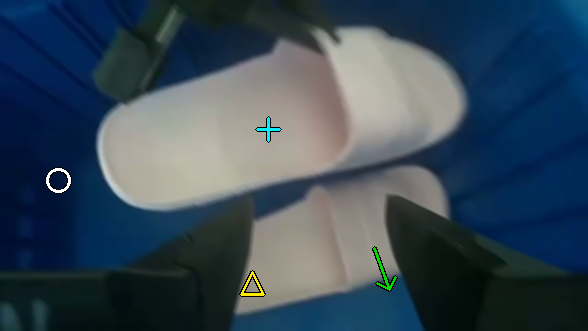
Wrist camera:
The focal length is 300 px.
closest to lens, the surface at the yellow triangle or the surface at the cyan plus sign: the surface at the cyan plus sign
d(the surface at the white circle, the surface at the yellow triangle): 0.248 meters
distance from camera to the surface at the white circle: 0.327 meters
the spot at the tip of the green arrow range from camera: 0.287 meters
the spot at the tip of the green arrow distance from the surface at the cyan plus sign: 0.202 meters
